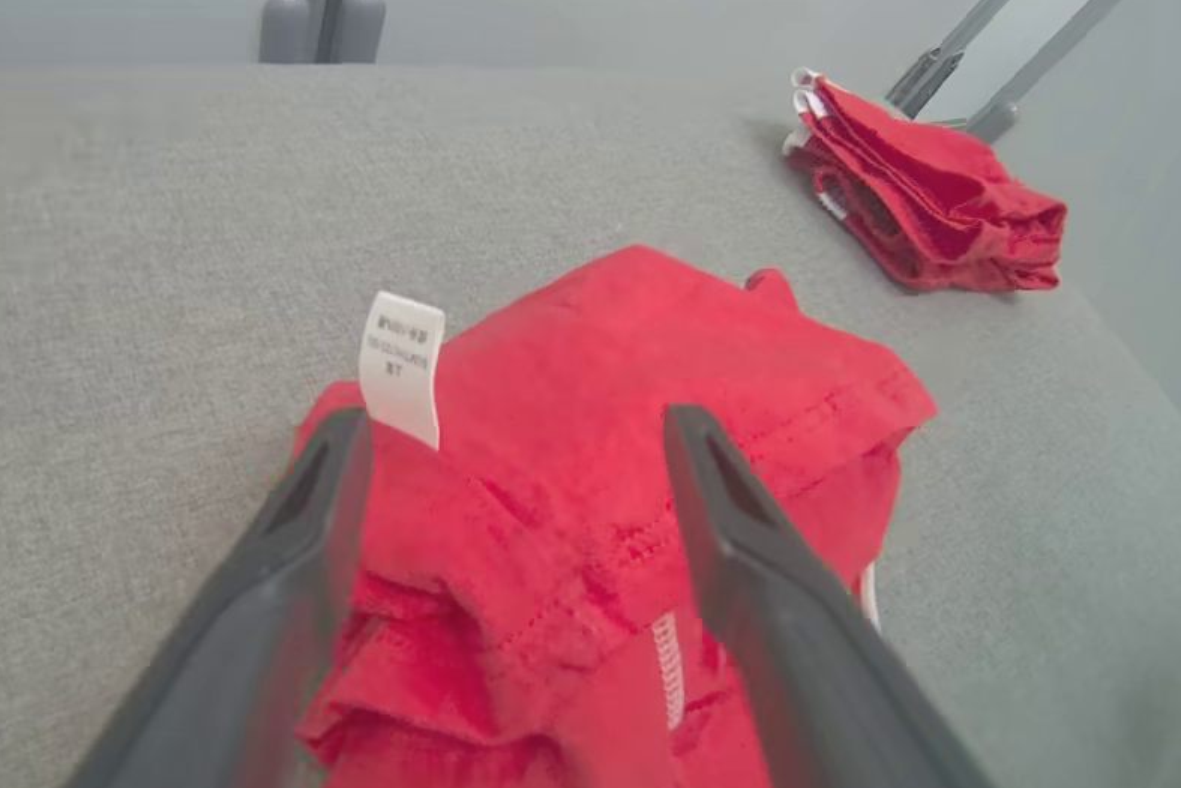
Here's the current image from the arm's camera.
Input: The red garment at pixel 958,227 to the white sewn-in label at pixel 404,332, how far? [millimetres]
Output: 352
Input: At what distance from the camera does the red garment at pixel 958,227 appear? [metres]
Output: 0.395
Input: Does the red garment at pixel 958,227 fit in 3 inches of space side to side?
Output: No
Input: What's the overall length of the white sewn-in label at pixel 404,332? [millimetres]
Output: 29
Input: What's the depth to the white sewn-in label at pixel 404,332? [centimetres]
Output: 16.0
